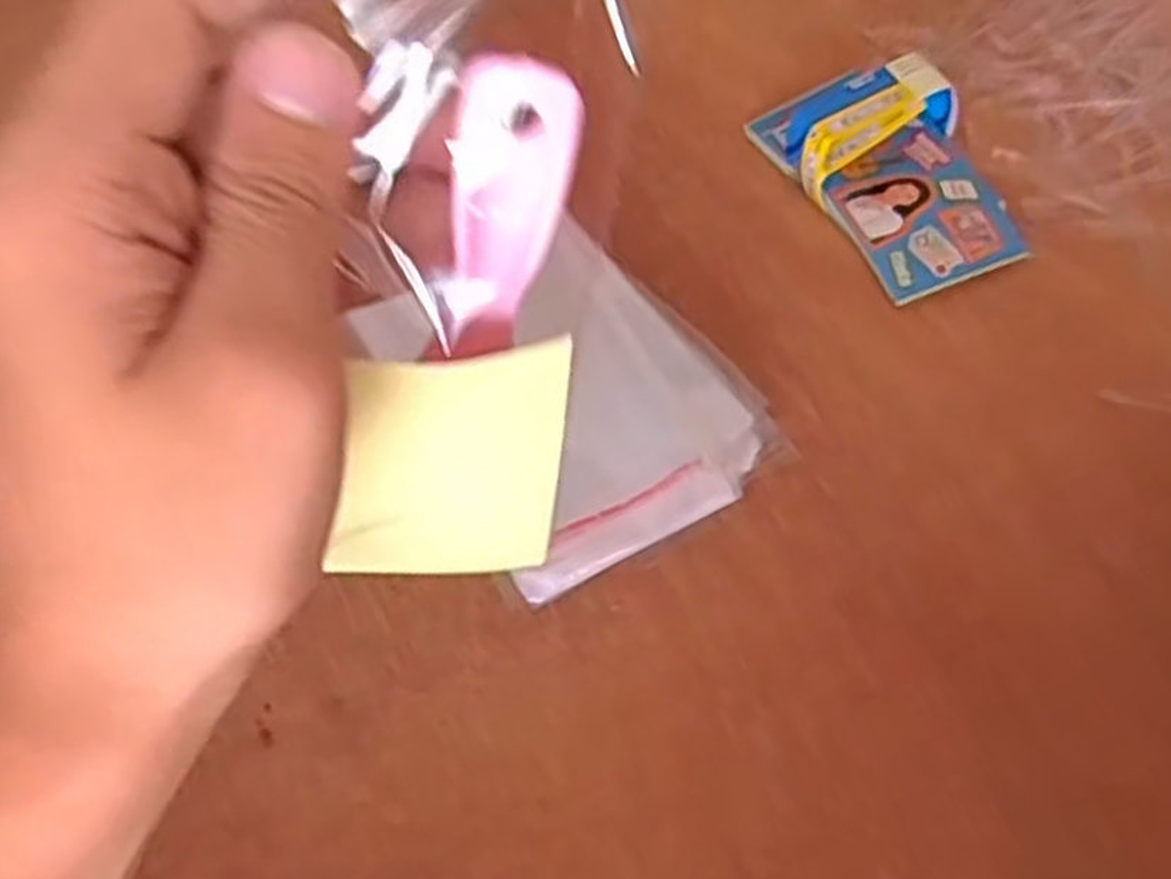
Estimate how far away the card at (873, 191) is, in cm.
40.0
